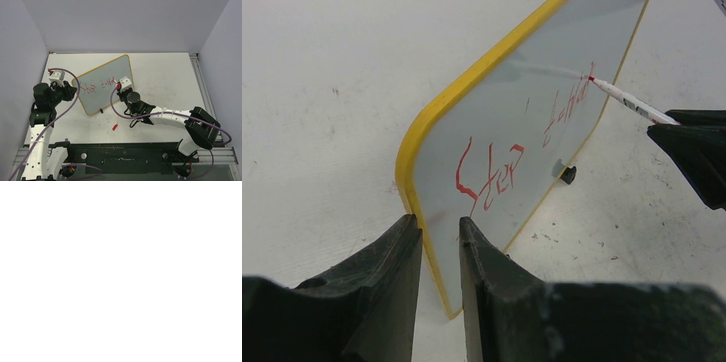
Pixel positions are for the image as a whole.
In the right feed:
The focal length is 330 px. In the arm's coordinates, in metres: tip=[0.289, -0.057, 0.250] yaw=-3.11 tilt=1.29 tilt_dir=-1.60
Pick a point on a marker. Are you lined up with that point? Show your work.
Marker: pixel (625, 97)
Where the gripper would land if lowered vertically: (425, 241)
Offset right in the image ≈ 0.171 m
Offset up in the image ≈ 0.139 m
Image right, in the arm's axes = (cos(yaw), sin(yaw)) = (cos(-3.11), sin(-3.11)) = (-1.000, -0.032)
Image up, in the arm's axes = (-sin(yaw), cos(yaw)) = (0.032, -1.000)
Move = offset right × image right + offset up × image up = 0.171 × (-1.000, -0.032) + 0.139 × (0.032, -1.000) = (-0.167, -0.144) m
Target = tip + move = (0.289, -0.057) + (-0.167, -0.144) = (0.122, -0.201) m
Length of the move = √((-0.167)² + (-0.144)²) = 0.221 m
Lined up (within 0.02 m)? 0.221 ≥ 0.02, so no
